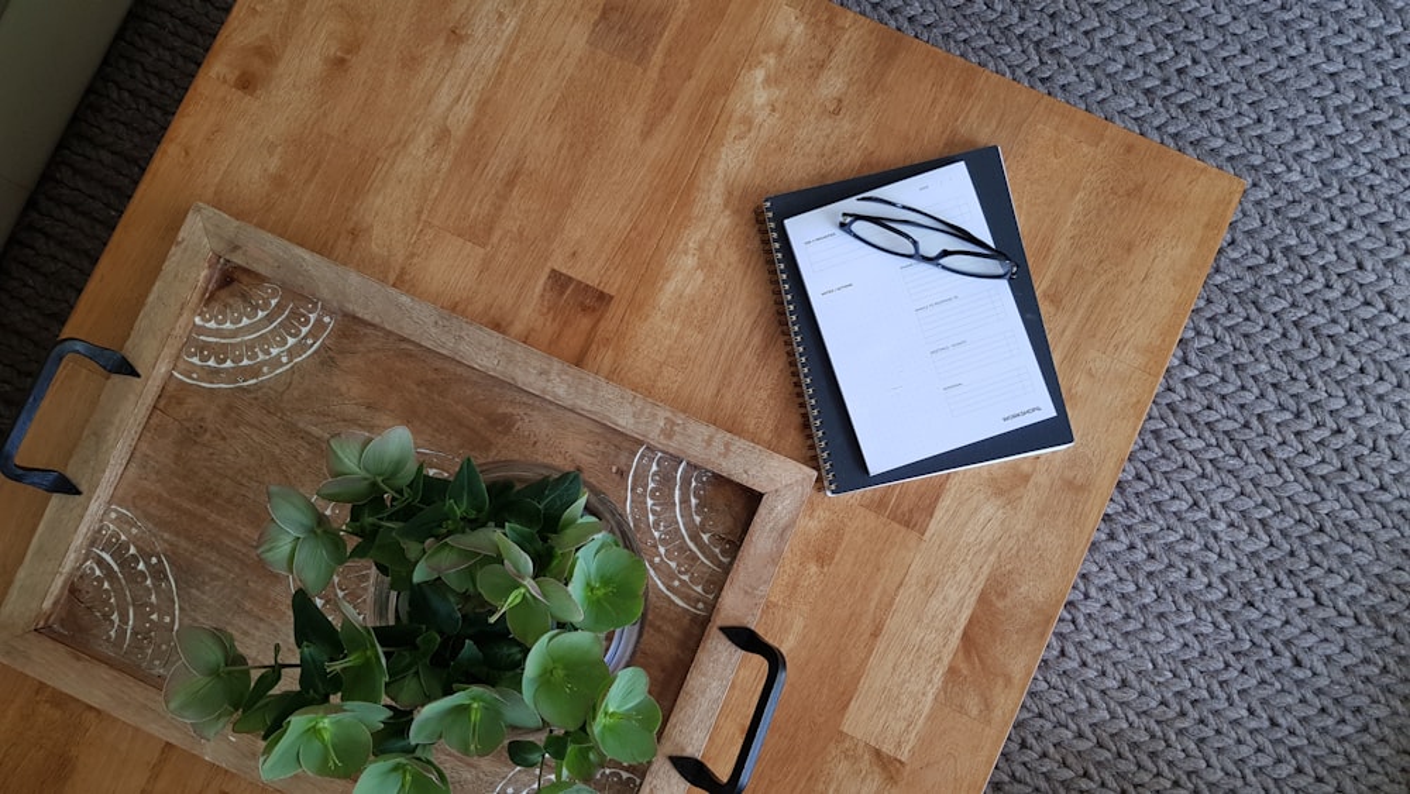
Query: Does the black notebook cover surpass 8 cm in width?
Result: Yes.
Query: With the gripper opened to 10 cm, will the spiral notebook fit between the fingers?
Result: No.
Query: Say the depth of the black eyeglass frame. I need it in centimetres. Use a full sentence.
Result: As far as I can tell, the black eyeglass frame is 97.9 cm from the camera.
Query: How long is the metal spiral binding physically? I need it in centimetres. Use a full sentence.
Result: Physically, the metal spiral binding is about 22.0 cm in length.
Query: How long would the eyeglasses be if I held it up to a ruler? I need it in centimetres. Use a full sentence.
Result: Judging from the image, the eyeglasses are about 14.0 cm long.
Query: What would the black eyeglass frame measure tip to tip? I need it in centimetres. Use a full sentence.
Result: The span of the black eyeglass frame along its longest direction is 13.9 cm.
